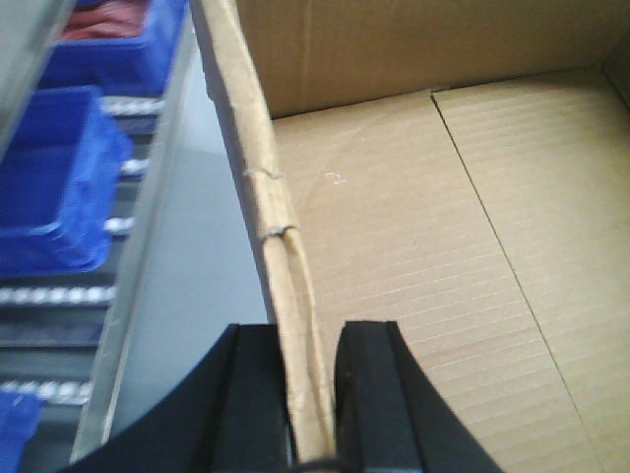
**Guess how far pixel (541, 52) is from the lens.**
Relative to the camera, pixel (541, 52) sits at a depth of 0.345 meters.

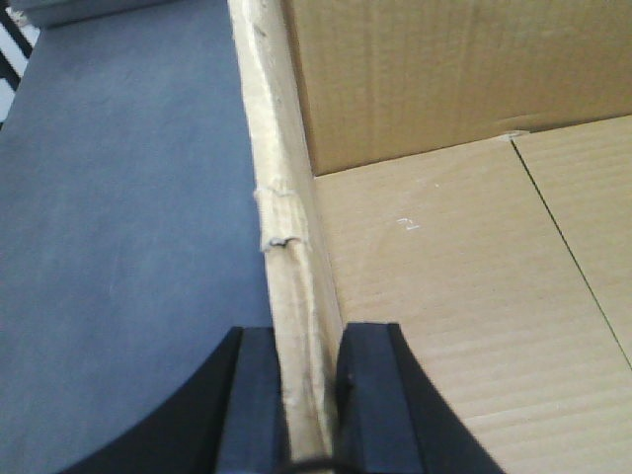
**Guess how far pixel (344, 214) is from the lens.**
Relative to the camera, pixel (344, 214) sits at a depth of 0.327 meters.

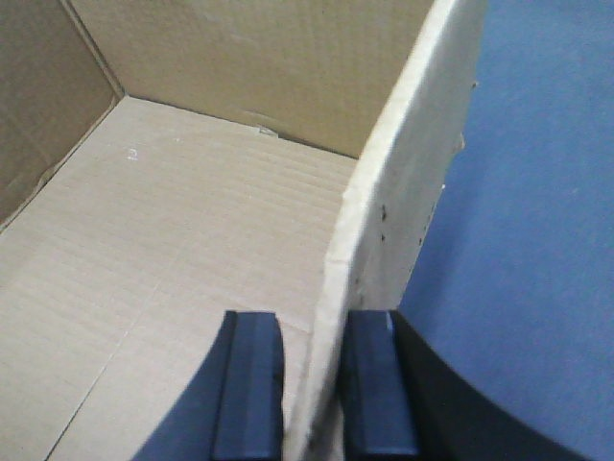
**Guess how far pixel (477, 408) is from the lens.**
Relative to the camera, pixel (477, 408) sits at a depth of 0.072 meters.

